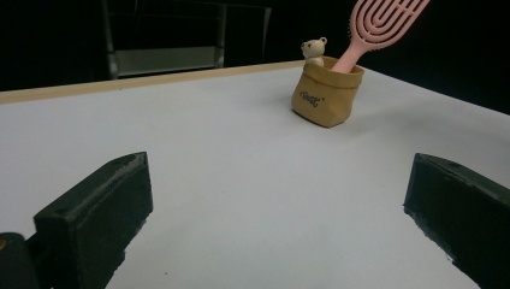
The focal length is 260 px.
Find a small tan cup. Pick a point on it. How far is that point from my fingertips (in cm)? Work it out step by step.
Where the fingertips would meet: pixel (277, 161), depth ≈ 11.4 cm
Small tan cup: pixel (326, 88), depth ≈ 33.1 cm
Forward = object depth - fingertip depth = 33.1 - 11.4 = 21.7 cm
Right of the fingertips ≈ 8.1 cm
Down from the fingertips ≈ -7.9 cm
Total distance = √(forward² + right² + down²) = √(21.7² + 8.1² + (-7.9)²) = 24.5 cm
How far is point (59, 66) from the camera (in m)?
1.19
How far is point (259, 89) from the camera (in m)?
0.45
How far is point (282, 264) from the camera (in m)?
0.17
